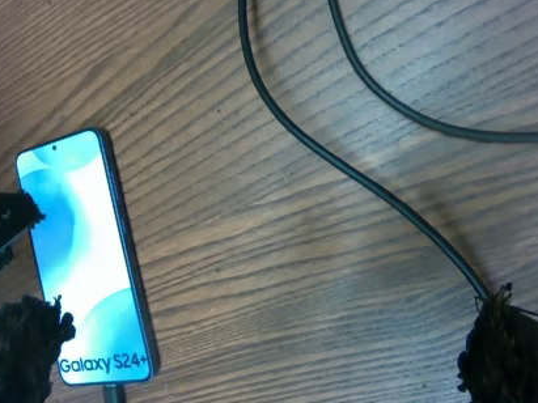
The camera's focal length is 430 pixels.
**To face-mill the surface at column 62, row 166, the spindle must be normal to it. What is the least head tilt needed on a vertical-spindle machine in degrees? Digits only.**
1

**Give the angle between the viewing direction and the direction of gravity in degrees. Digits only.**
20

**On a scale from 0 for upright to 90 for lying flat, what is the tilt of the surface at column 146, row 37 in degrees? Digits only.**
90

